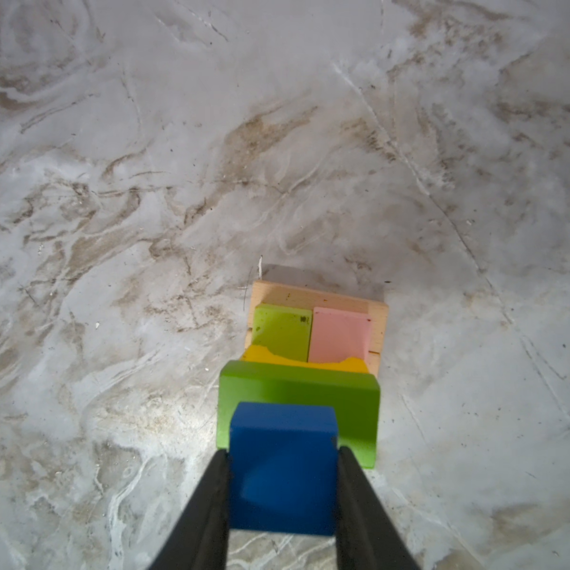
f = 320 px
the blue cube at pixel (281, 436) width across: 3 cm.
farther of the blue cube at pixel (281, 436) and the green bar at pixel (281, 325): The green bar.
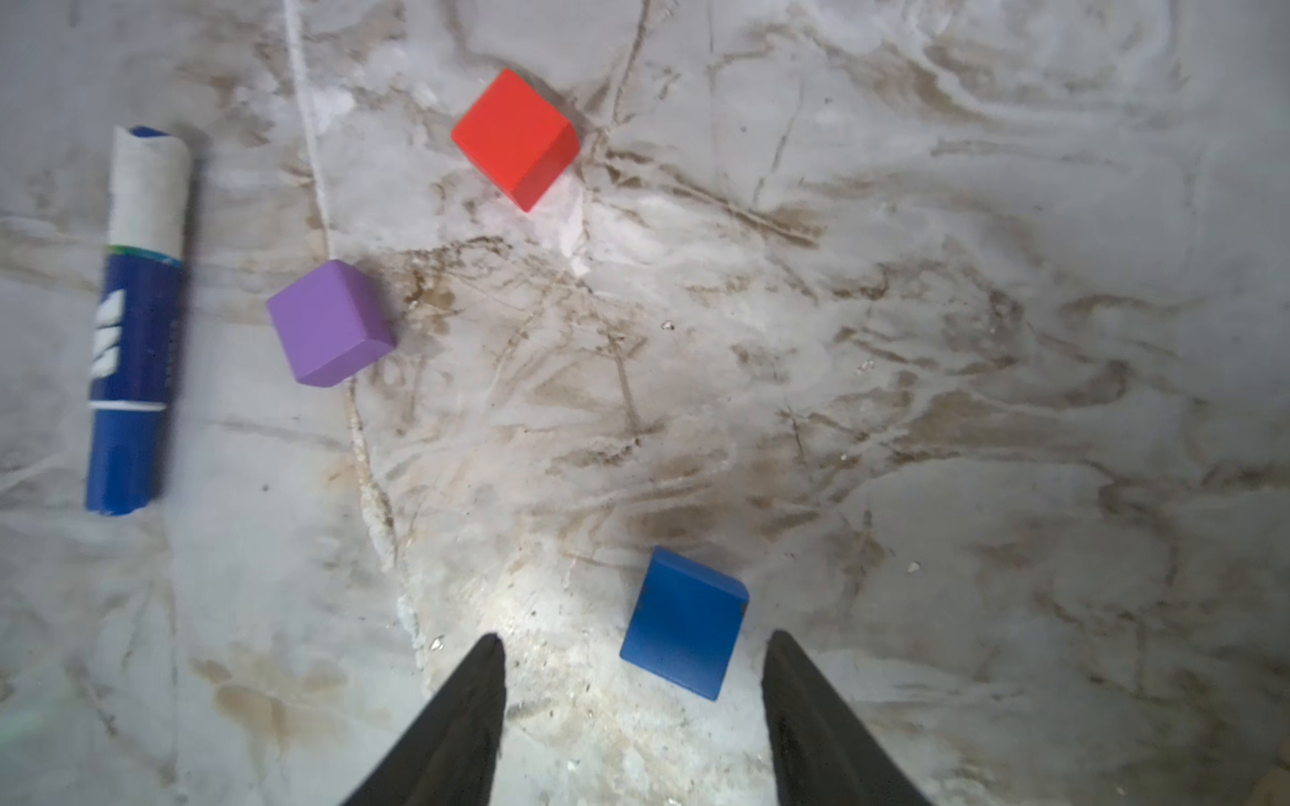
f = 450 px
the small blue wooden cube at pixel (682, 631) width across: 3 cm.
